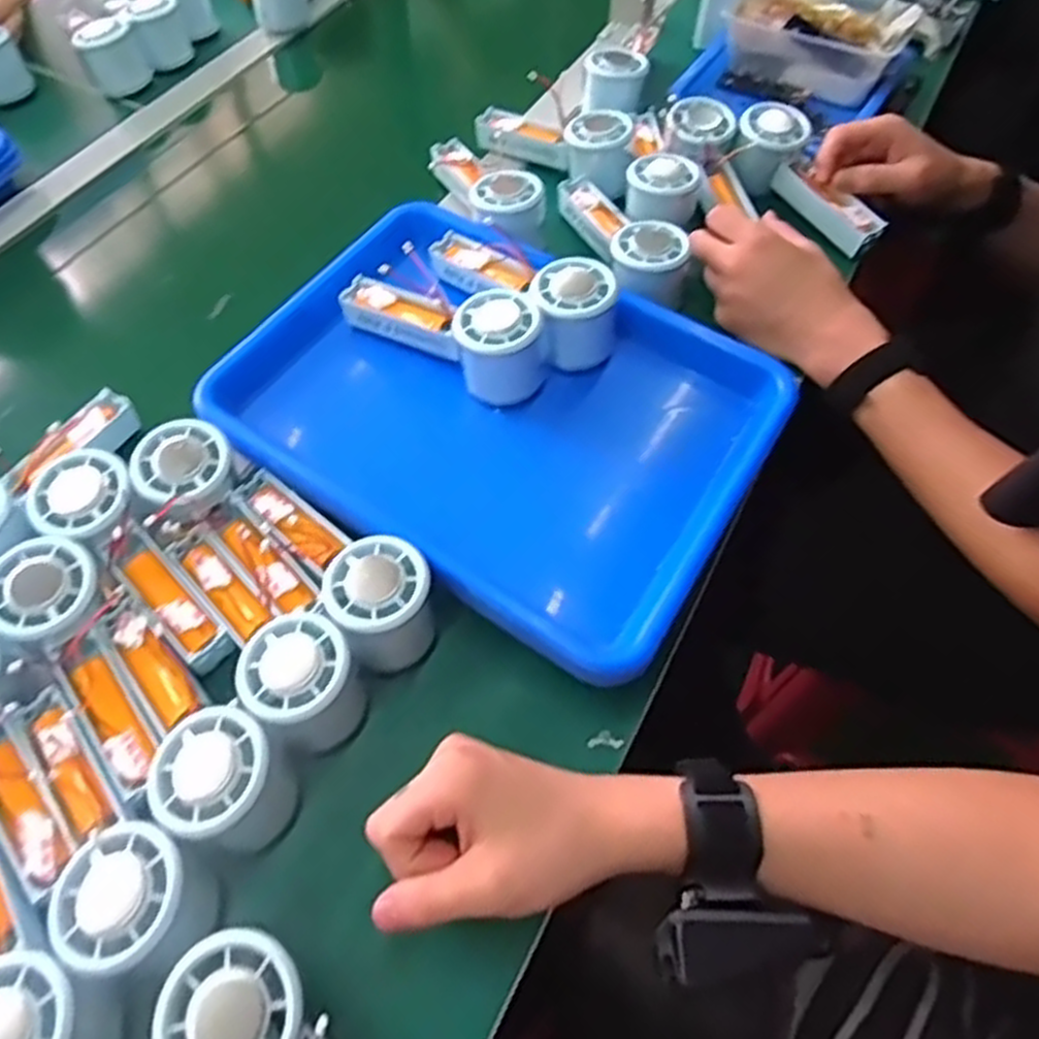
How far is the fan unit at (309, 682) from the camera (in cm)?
42.9
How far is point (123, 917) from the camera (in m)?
0.34
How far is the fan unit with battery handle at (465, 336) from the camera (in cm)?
55.1
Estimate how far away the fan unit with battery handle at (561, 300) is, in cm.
57.1
